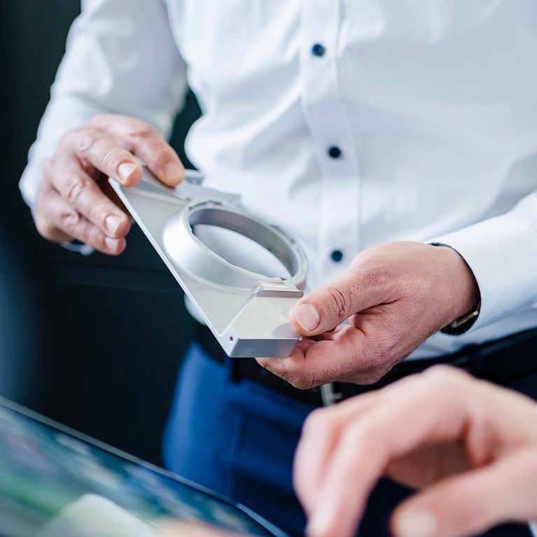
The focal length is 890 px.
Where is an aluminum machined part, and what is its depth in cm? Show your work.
Location: (213, 275)
Edge pixels: (144, 167), (294, 346)
Size in pixels = sqrt((294 - 144)^2 + (346 - 167)^2) = 234 px
Physical size ≈ 15.0 cm
Distance from the camera = focal length * physical size / size in pixels = 890 * 15.0 / 234 = 57.1 cm
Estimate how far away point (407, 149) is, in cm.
70.7
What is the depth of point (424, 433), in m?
0.381
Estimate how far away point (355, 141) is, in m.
0.714
